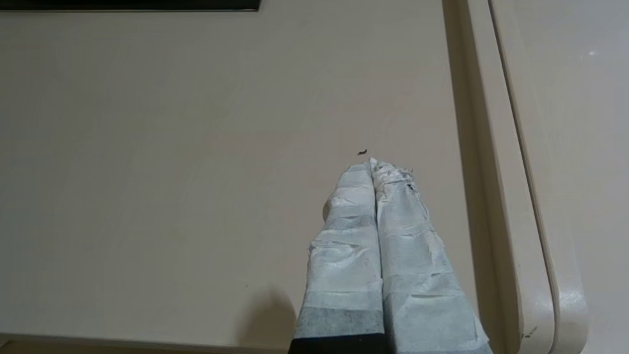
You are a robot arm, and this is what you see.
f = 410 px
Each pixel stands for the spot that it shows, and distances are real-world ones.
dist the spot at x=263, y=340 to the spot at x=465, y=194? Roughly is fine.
Around 15 centimeters, point to point.
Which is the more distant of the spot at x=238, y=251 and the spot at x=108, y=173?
It's the spot at x=108, y=173.
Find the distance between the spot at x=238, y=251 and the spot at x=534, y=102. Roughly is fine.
About 21 centimeters apart.
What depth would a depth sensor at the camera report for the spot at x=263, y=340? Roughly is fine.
About 21 centimeters.
